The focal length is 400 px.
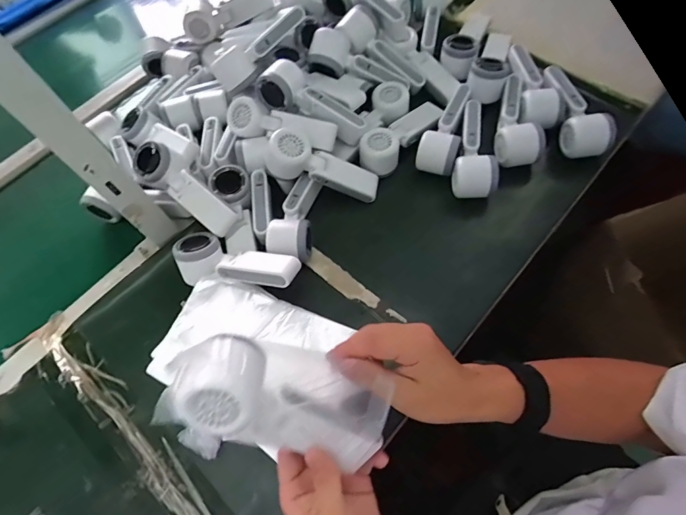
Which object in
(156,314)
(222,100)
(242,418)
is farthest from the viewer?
(222,100)

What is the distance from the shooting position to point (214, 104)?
66.2 centimetres

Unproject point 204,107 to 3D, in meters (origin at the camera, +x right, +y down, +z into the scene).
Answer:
(-0.227, -0.246, 0.664)

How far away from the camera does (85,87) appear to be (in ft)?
3.964

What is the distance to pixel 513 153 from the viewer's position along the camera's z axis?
596mm

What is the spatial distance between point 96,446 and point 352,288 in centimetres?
36.6

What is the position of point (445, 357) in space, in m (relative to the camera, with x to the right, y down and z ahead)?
(0.086, 0.084, 0.339)

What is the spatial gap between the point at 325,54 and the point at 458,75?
0.215 metres

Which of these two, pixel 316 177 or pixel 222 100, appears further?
pixel 222 100

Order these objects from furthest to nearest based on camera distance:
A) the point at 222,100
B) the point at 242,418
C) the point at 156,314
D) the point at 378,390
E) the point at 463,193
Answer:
1. the point at 222,100
2. the point at 463,193
3. the point at 156,314
4. the point at 378,390
5. the point at 242,418

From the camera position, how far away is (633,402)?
37.3 centimetres

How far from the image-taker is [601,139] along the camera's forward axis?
1.821ft

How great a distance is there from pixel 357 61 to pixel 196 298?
42.8 centimetres

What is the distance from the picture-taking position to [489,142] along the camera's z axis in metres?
0.601

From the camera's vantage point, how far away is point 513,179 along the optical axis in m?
0.611

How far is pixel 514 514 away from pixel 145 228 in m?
0.616

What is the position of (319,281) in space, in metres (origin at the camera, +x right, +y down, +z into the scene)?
(-0.032, 0.033, 0.558)

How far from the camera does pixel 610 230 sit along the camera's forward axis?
0.784 meters

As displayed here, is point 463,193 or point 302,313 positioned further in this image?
point 463,193

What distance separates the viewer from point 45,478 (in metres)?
0.478

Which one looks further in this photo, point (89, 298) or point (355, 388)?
point (89, 298)

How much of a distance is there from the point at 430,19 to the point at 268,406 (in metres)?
0.694

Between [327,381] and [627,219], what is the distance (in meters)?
0.701
